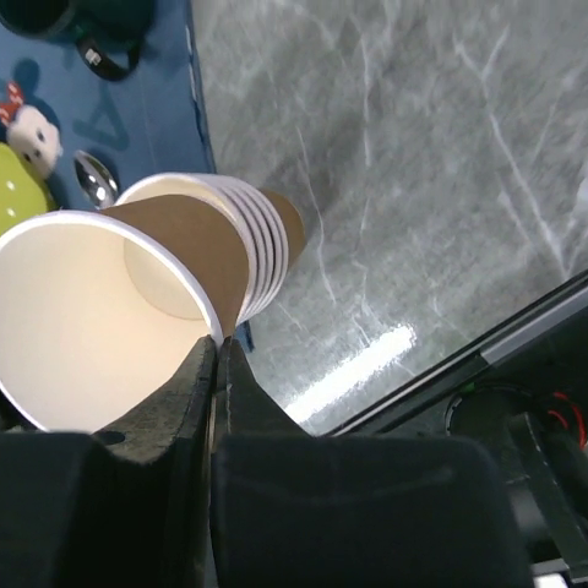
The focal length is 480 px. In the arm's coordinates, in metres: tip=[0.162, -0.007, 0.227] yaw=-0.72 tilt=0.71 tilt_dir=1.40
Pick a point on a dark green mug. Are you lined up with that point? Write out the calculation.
Dark green mug: at (99, 25)
Going straight down, the gripper lands at: (359, 236)
Gap right in the image ≈ -0.173 m
Gap up in the image ≈ 0.141 m
Image right, in the arm's axes = (cos(yaw), sin(yaw)) = (cos(-0.72), sin(-0.72)) = (0.752, -0.659)
Image up, in the arm's axes = (-sin(yaw), cos(yaw)) = (0.659, 0.752)
Move = gap right × image right + gap up × image up = -0.173 × (0.752, -0.659) + 0.141 × (0.659, 0.752) = (-0.037, 0.220) m
Target = tip + move = (0.162, -0.007) + (-0.037, 0.220) = (0.125, 0.213) m
Distance to move = √((-0.037)² + 0.220²) = 0.223 m
Lined up (within 0.02 m)? 0.223 ≥ 0.02, so no
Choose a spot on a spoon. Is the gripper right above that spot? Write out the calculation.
Spoon: at (97, 183)
Going straight down, the gripper lands at: (359, 236)
Gap right in the image ≈ -0.218 m
Gap up in the image ≈ 0.033 m
Image right, in the arm's axes = (cos(yaw), sin(yaw)) = (cos(-0.72), sin(-0.72)) = (0.752, -0.659)
Image up, in the arm's axes = (-sin(yaw), cos(yaw)) = (0.659, 0.752)
Move = gap right × image right + gap up × image up = -0.218 × (0.752, -0.659) + 0.033 × (0.659, 0.752) = (-0.142, 0.168) m
Target = tip + move = (0.162, -0.007) + (-0.142, 0.168) = (0.020, 0.161) m
Distance to move = √((-0.142)² + 0.168²) = 0.220 m
Lined up (within 0.02 m)? 0.220 ≥ 0.02, so no
